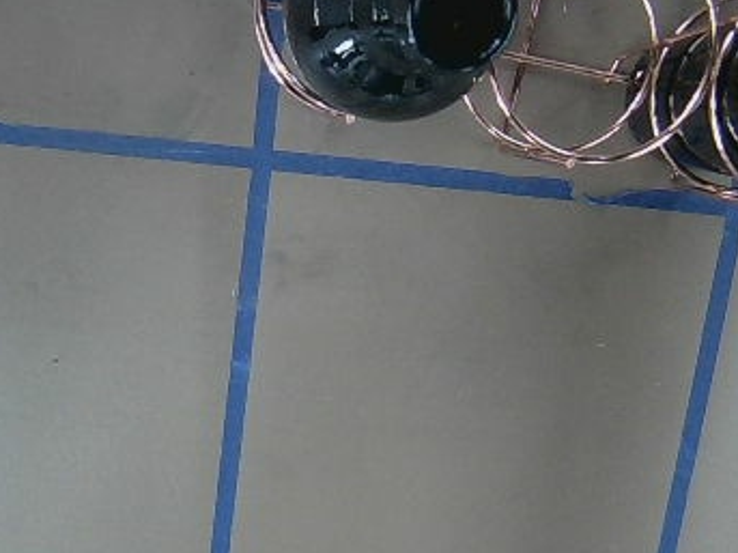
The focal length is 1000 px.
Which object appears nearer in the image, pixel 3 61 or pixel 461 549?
pixel 3 61

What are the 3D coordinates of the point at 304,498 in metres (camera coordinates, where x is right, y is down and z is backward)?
(-0.033, 0.116, -0.517)

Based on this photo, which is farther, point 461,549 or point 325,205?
point 461,549

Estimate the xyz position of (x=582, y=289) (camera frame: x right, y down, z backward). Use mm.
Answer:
(106, 7, -518)

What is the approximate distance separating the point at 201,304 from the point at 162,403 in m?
0.06

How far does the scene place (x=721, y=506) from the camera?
547 mm

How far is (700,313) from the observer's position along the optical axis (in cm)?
52.8

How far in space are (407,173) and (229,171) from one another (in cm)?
8.7

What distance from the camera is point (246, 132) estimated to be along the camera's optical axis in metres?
0.48

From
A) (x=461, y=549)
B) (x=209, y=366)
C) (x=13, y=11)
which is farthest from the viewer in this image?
(x=461, y=549)

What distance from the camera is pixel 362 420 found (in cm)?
51.4

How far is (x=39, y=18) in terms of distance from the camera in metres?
0.46

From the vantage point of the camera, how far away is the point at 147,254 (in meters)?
0.49

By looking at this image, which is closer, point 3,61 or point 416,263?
point 3,61

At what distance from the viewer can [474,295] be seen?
20.10 inches

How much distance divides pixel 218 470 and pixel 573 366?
190 mm

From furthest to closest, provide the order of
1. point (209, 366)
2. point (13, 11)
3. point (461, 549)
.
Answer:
1. point (461, 549)
2. point (209, 366)
3. point (13, 11)

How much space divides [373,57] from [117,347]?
0.800ft

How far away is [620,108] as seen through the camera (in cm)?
50.4

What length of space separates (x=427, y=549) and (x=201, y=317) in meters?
0.17

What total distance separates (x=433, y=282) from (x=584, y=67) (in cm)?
12.4

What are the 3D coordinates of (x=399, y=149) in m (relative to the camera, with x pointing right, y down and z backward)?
(0.014, -0.061, -0.494)

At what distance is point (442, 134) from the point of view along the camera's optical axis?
0.49 metres
